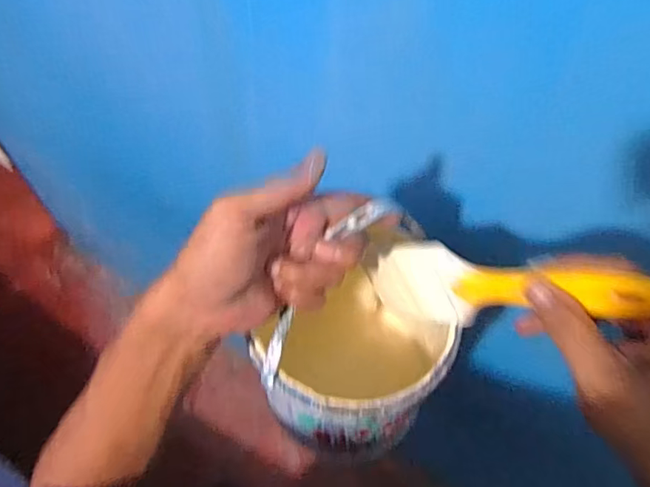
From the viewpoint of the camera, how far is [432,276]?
35.1 cm

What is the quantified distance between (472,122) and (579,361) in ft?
0.93

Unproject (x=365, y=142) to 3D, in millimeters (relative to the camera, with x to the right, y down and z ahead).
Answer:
(43, -108, 548)

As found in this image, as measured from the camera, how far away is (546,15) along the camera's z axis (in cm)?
43.2

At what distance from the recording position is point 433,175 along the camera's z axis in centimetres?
53.5

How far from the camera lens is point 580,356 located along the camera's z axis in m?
0.27

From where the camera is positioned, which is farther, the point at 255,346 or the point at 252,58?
the point at 252,58

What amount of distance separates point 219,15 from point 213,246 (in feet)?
1.13

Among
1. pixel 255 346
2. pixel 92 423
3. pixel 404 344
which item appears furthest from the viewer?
pixel 404 344

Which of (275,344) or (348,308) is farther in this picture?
(348,308)

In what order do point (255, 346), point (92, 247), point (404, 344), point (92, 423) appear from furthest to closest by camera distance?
point (92, 247) > point (404, 344) > point (255, 346) > point (92, 423)

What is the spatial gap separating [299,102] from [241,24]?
0.324 ft

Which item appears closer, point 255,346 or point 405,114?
point 255,346

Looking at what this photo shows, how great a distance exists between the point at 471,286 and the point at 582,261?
7.0 cm

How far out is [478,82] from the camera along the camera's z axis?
47.1 cm

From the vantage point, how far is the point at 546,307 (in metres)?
0.28

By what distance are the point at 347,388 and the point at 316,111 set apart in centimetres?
35.2

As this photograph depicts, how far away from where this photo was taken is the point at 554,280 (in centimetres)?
28.6

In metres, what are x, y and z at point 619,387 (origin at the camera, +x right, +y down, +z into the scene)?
(0.148, 0.073, 0.262)

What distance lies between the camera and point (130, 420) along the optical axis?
0.35m

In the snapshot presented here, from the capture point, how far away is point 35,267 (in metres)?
1.65

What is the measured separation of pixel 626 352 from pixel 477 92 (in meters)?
0.29

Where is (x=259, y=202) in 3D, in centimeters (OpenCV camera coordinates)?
(-3.7, -2.3, 28.3)
